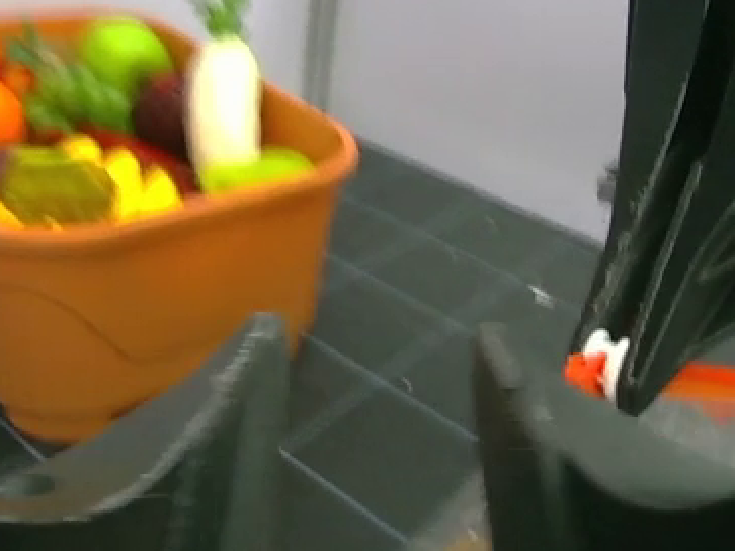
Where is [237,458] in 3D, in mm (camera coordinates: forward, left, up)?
(101, 16, -23)

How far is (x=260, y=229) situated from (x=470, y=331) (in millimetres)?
245

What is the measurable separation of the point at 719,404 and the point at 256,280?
32.9cm

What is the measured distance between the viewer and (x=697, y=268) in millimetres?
198

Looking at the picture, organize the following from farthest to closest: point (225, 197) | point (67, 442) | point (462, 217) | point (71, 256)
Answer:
point (462, 217) > point (67, 442) > point (225, 197) > point (71, 256)

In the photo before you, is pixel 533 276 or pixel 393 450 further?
pixel 533 276

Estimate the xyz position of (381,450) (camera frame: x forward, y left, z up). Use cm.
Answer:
(54.1, -1.0, -11.8)

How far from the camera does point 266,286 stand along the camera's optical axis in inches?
20.89

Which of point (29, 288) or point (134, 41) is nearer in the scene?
point (29, 288)

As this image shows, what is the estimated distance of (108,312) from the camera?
17.88 inches

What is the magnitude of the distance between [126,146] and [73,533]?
2.051ft

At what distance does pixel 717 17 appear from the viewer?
210mm

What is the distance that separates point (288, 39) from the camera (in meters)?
1.002

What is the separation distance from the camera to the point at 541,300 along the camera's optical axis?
0.725 m

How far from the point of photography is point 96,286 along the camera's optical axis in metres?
0.439

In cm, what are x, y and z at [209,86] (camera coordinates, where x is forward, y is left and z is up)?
(59.6, 11.8, 14.2)

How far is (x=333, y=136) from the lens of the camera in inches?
22.53

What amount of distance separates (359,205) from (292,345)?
0.276m

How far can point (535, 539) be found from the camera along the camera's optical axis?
3.39 inches

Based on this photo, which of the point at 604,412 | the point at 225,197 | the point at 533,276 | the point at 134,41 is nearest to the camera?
the point at 604,412

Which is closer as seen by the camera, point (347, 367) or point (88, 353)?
point (88, 353)

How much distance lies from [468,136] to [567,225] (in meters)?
0.171

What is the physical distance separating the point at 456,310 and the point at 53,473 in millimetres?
622
